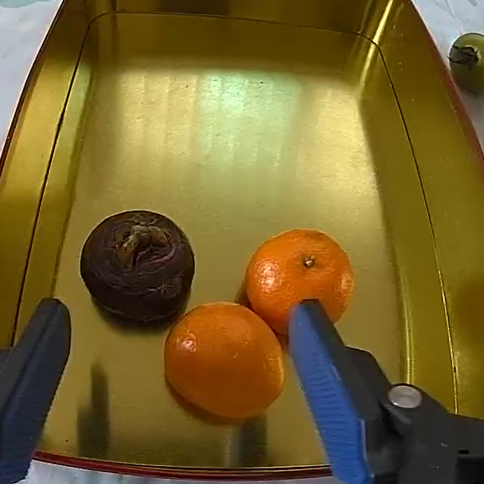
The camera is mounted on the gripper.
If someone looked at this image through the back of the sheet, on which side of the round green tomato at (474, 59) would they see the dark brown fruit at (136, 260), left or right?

Right

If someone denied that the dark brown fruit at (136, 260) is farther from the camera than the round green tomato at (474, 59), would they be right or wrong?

Right

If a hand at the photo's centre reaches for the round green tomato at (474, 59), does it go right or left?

Right

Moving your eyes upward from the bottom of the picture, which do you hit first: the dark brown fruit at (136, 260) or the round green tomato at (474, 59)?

The dark brown fruit

